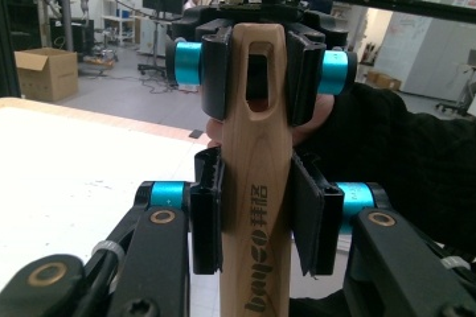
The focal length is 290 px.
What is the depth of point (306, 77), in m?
0.093
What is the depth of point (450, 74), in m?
4.042
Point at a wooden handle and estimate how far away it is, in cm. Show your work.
Pixel: (255, 136)
Opposite edges: (225, 170), (288, 170)
Size in pixels = 288 - 225 = 63 px
True size ≈ 1.8 cm
Depth = focal length × true size / size in pixels = 290 × 1.8 / 63 = 8.3 cm
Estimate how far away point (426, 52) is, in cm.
402.1
